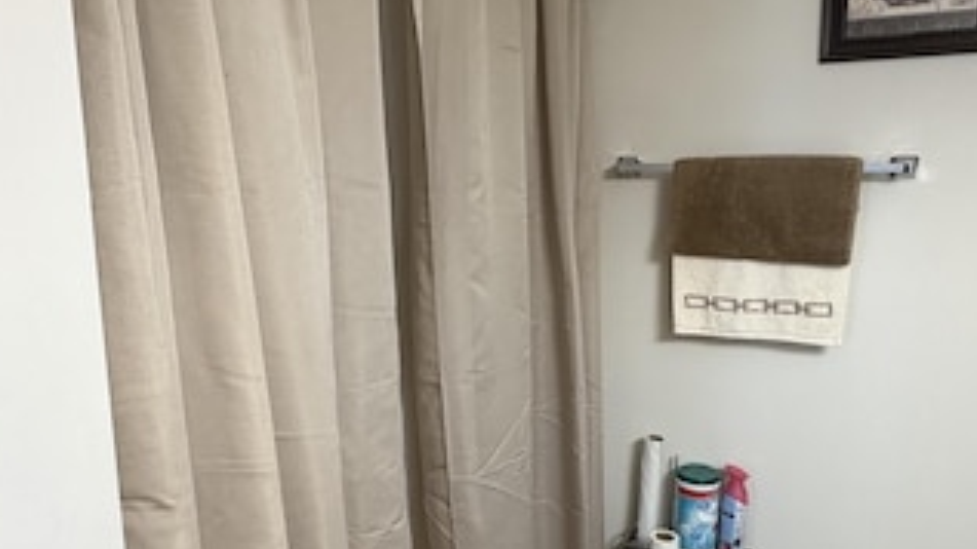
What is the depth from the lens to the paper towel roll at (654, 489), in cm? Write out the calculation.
Edge pixels: (652, 433), (646, 546)
Actual size parallel to the image plane ≈ 27.7 cm
Size in the image = √((652 - 646)² + (546 - 433)²) = 113 px
Focal length ≈ 750 px
Distance from the camera = focal length · actual size / size in the image = 750 · 27.7 / 113 = 183.8 cm
